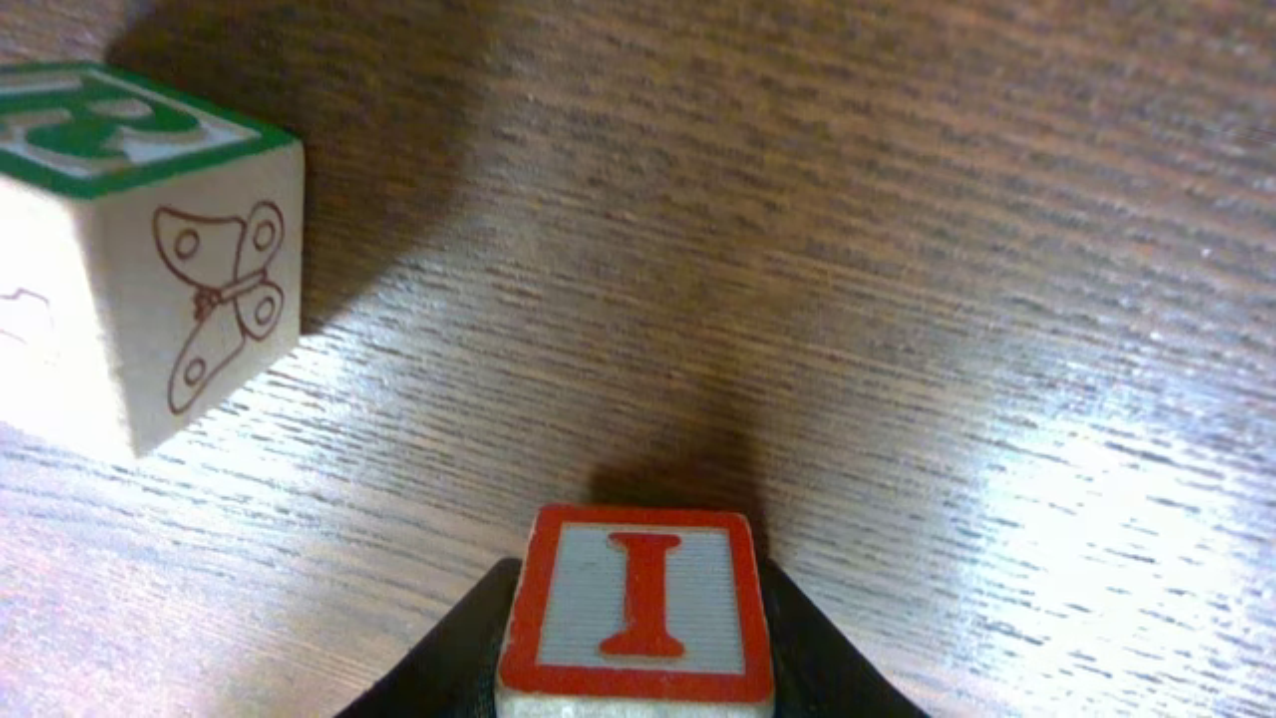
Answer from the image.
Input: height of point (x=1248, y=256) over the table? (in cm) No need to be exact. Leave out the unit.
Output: 0
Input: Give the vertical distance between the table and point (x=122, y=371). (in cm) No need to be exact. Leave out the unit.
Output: 3
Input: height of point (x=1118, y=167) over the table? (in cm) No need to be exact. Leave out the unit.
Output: 0
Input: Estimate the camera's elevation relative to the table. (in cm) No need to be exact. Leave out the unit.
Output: 7
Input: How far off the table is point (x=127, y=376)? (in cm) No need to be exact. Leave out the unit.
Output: 3
